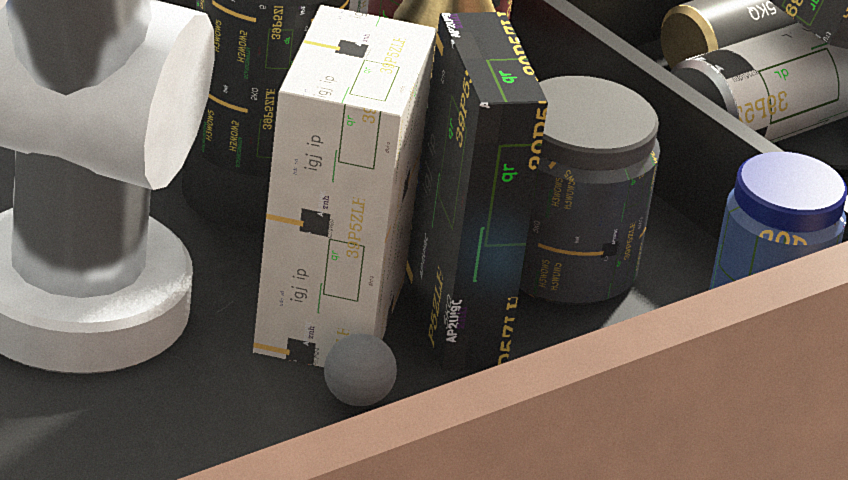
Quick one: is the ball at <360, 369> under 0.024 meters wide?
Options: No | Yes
No
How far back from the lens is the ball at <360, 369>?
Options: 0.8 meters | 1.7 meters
1.7 meters
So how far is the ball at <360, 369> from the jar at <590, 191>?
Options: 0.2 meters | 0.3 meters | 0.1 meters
0.2 meters
